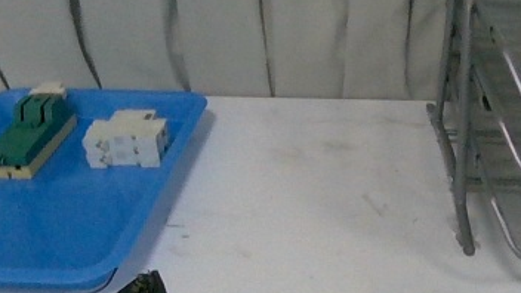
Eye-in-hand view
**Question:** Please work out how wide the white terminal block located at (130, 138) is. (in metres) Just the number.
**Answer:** 0.083

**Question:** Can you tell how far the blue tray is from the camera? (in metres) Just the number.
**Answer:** 0.549

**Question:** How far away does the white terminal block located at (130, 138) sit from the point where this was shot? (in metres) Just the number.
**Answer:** 0.595

